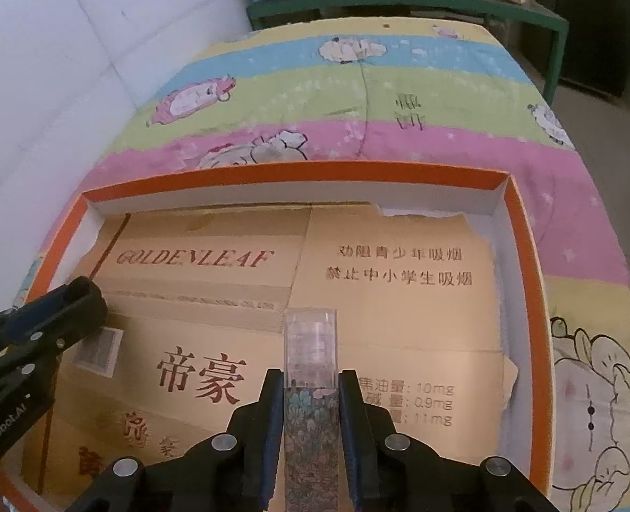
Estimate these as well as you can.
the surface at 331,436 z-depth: 9.8 centimeters
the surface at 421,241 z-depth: 16.8 centimeters
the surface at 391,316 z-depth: 14.7 centimeters
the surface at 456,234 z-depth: 16.6 centimeters
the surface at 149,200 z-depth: 21.4 centimeters
